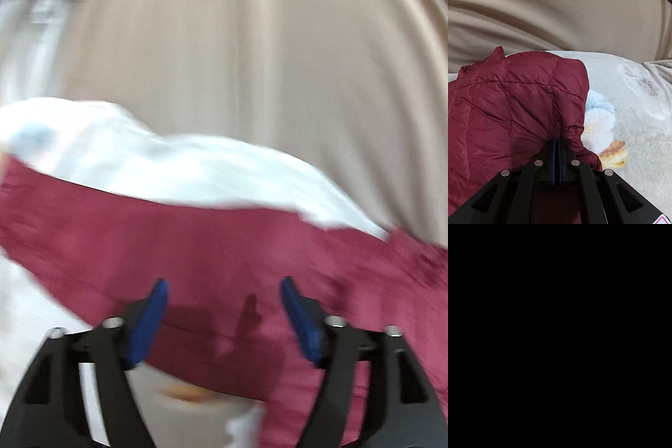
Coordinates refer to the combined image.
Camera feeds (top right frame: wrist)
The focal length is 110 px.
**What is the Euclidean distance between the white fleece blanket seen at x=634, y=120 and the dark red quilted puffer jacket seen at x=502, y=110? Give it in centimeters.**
Straight-line distance, the white fleece blanket seen at x=634, y=120 to the dark red quilted puffer jacket seen at x=502, y=110: 20.1 cm.

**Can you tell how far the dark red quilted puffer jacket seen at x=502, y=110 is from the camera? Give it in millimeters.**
The dark red quilted puffer jacket seen at x=502, y=110 is at a depth of 124 mm.

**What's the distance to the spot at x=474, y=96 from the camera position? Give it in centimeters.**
The camera is separated from the spot at x=474, y=96 by 12.7 cm.

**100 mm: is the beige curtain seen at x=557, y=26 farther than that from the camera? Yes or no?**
Yes

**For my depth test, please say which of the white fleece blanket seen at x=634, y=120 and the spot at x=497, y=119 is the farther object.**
Of the white fleece blanket seen at x=634, y=120 and the spot at x=497, y=119, the one with the larger depth is the white fleece blanket seen at x=634, y=120.

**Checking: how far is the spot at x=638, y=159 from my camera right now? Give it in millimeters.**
The camera sees the spot at x=638, y=159 at a depth of 109 mm.

